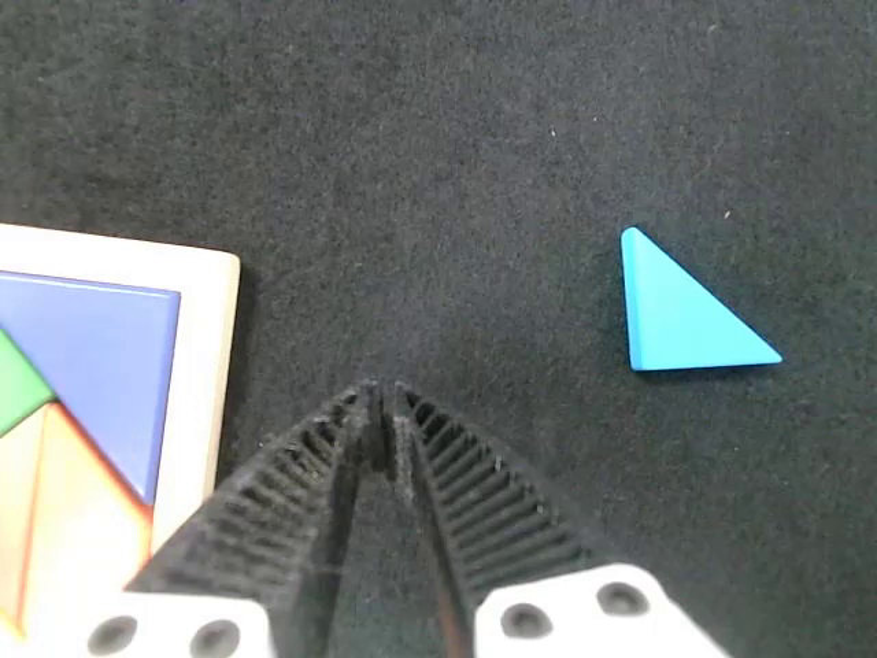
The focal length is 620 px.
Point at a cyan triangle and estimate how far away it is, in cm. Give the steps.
Location: (678, 322)
Endpoints: (636, 371), (707, 289)
Size in the image = √((707 − 636)² + (371 − 289)²) = 108 px
Physical size ≈ 2.6 cm
Depth = focal length × physical size ÷ size in the image = 620 × 2.6 ÷ 108 = 14.9 cm
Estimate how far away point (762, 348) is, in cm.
14.8
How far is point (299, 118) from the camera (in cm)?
15.3
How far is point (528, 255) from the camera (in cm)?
15.5
